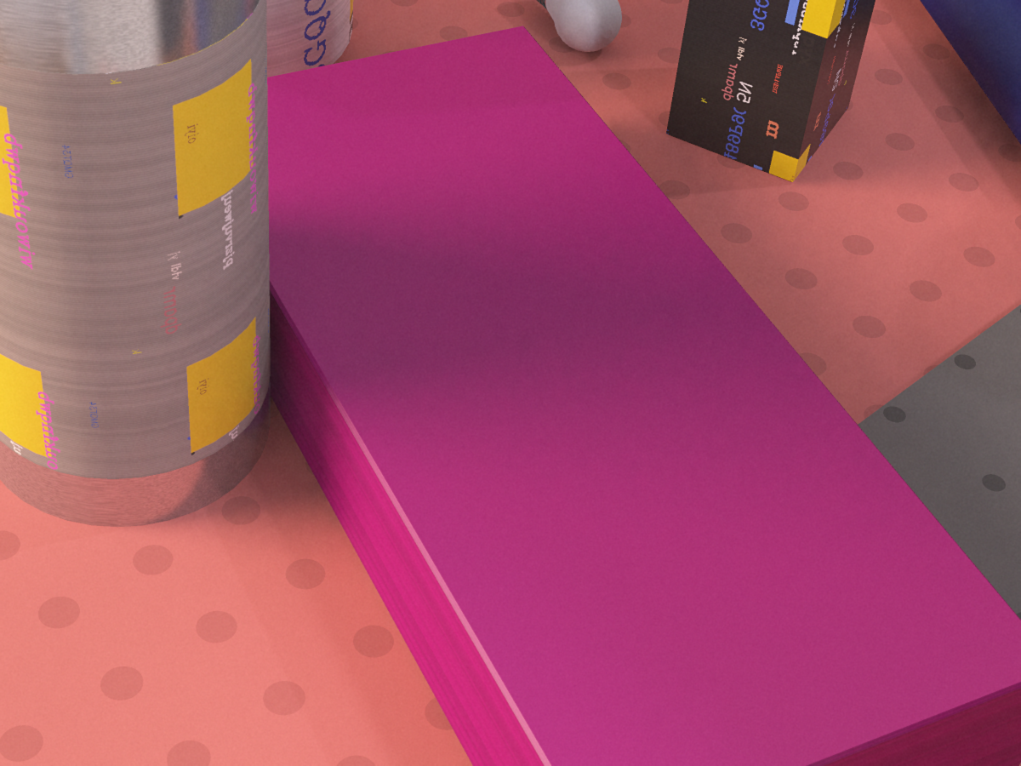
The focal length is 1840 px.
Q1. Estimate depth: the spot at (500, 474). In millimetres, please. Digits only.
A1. 366

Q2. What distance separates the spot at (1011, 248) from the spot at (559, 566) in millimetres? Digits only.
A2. 197

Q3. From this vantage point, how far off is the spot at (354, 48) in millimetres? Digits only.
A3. 529

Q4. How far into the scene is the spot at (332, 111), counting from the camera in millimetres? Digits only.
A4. 449

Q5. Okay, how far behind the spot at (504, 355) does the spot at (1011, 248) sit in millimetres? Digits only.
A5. 96

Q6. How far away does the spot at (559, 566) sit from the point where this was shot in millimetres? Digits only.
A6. 350

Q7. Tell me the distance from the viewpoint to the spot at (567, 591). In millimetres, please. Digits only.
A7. 346

